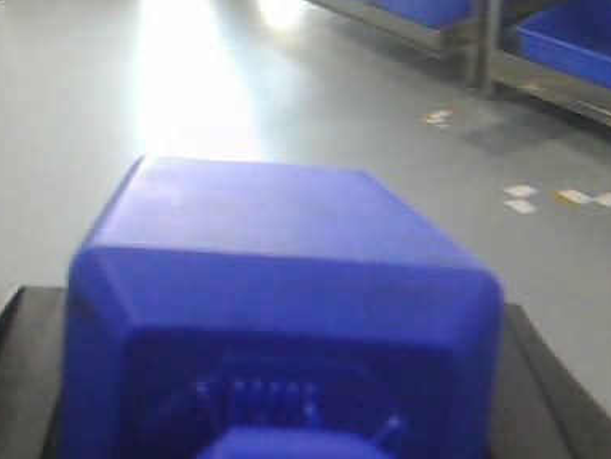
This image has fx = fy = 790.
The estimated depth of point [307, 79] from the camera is 2.89 m.
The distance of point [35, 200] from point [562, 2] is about 1.73 m.
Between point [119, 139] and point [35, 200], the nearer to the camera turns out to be point [35, 200].
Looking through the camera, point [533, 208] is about 2.09 m away.
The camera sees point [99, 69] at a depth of 3.02 m.
